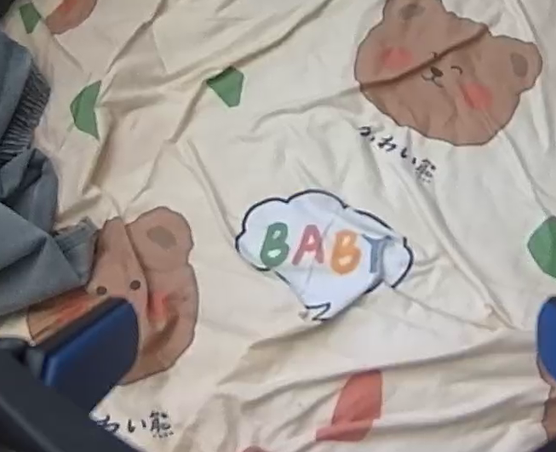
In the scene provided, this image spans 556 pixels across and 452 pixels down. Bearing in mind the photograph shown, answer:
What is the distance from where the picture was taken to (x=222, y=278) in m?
0.621

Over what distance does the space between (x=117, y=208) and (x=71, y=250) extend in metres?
0.073

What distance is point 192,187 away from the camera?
2.200 ft

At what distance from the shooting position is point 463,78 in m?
0.694

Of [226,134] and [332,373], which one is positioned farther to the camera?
[226,134]

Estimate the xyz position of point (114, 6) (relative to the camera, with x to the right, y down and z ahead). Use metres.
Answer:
(-0.215, -0.276, 0.760)

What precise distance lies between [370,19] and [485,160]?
229 millimetres

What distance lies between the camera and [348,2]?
74.9 cm

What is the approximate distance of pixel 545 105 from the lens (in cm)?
66.9

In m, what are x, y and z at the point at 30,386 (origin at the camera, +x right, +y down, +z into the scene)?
(-0.037, 0.024, 0.087)

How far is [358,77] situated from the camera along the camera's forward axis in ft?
2.312

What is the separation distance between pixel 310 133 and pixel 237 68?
127 mm

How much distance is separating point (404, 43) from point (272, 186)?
23.9cm

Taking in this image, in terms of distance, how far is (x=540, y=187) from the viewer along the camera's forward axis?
632 mm

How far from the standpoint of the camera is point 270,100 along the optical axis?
704 millimetres

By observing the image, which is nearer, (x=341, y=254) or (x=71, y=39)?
(x=341, y=254)

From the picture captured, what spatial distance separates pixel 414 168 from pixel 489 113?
11.5 centimetres

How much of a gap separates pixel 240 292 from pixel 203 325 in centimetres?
4.8

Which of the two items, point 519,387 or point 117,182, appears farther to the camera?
point 117,182

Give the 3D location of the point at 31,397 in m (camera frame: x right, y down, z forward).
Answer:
(-0.036, 0.025, 0.085)

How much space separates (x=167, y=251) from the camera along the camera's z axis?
0.639 m
